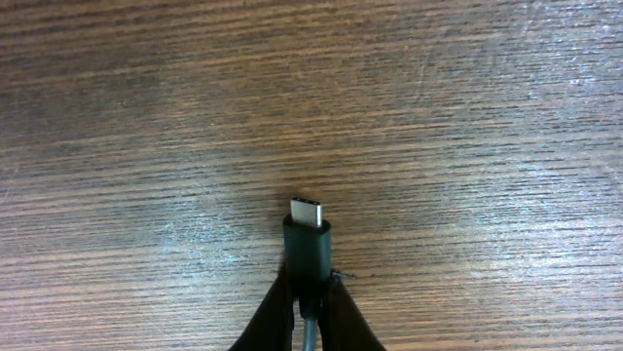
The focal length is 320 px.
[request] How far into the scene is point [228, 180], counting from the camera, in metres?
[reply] 0.080
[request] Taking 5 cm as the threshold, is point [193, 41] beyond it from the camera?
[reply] yes
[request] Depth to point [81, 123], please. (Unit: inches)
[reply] 2.9
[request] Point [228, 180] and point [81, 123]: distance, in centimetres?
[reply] 3.7
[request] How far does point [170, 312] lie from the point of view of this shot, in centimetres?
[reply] 9.9
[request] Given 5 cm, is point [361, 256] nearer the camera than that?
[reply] no
